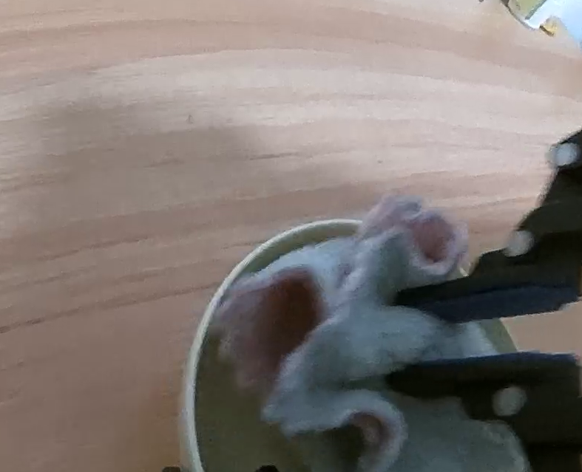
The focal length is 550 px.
Would the point at (433, 49) be farther from the viewpoint than the point at (44, 408)? Yes.
What's the depth to the point at (507, 43)? (in metres) 0.460
How far does the camera sit from the point at (558, 327)? (in metres) 0.300
Need to know the nearer one: the point at (228, 137) or the point at (431, 99). point at (228, 137)
